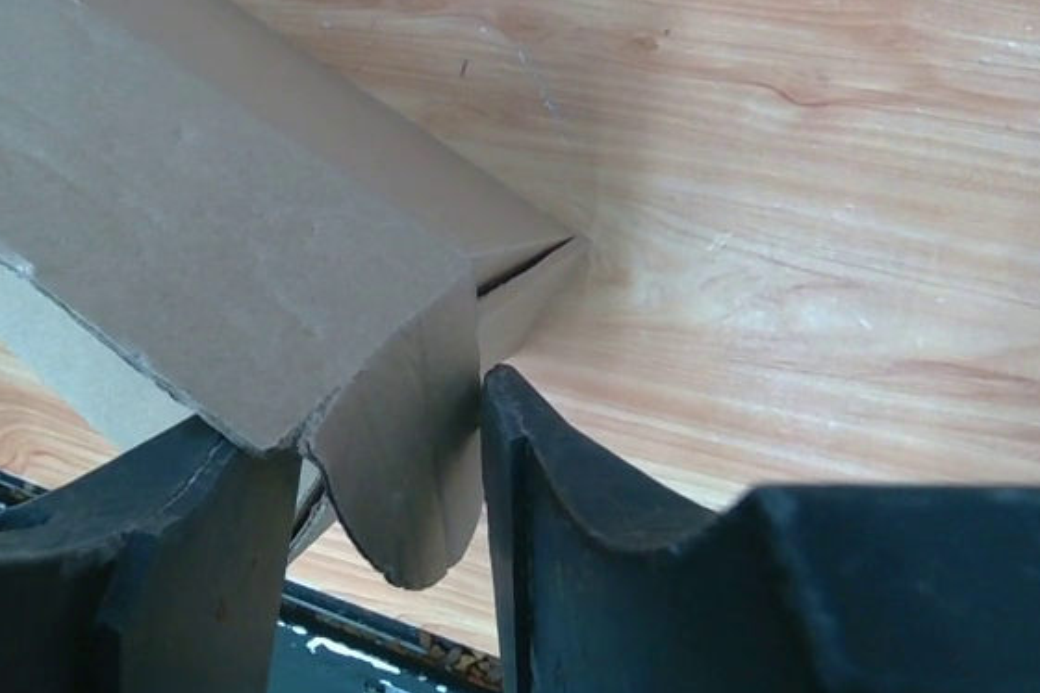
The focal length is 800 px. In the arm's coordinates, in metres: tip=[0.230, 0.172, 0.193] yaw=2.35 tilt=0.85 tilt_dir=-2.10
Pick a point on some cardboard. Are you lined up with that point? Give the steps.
Cardboard: at (230, 252)
Spot straight below the gripper: (534, 299)
Gap right in the picture ≈ -0.014 m
Gap up in the picture ≈ 0.023 m
Picture right, in the arm's axes = (cos(yaw), sin(yaw)) = (cos(2.35), sin(2.35)) = (-0.703, 0.711)
Picture up, in the arm's axes = (-sin(yaw), cos(yaw)) = (-0.711, -0.703)
Move = gap right × picture right + gap up × picture up = -0.014 × (-0.703, 0.711) + 0.023 × (-0.711, -0.703) = (-0.007, -0.026) m
New position = tip + move = (0.230, 0.172) + (-0.007, -0.026) = (0.223, 0.146) m
Length of the move = √((-0.007)² + (-0.026)²) = 0.027 m
Lined up (within 0.02 m)? 0.027 ≥ 0.02, so no
